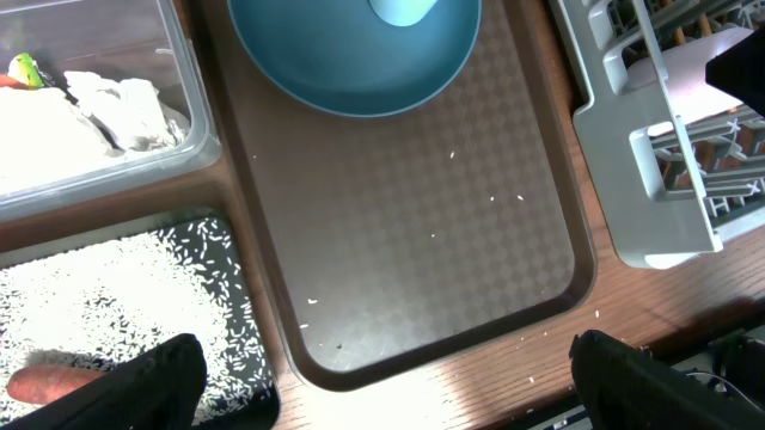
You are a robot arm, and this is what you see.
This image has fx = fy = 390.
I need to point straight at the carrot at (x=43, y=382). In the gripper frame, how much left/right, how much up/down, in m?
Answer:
The alignment correction needed for the carrot at (x=43, y=382) in gripper coordinates is 0.248 meters left and 0.160 meters down.
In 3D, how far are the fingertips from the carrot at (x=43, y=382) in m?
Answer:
The distance from the fingertips to the carrot at (x=43, y=382) is 0.320 meters.
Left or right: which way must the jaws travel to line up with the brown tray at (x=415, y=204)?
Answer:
To grasp the brown tray at (x=415, y=204), the jaws have to slide right.
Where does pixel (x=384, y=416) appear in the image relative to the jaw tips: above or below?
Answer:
Pixel (x=384, y=416) appears below the jaw tips in the image.
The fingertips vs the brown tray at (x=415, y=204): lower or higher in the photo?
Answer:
The fingertips are lower in the photo.
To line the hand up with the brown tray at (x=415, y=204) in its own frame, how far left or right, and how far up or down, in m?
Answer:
Aligning the claw with the brown tray at (x=415, y=204) in the tool frame takes 0.027 meters right and 0.076 meters down.
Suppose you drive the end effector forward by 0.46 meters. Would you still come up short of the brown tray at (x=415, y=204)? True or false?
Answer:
False.
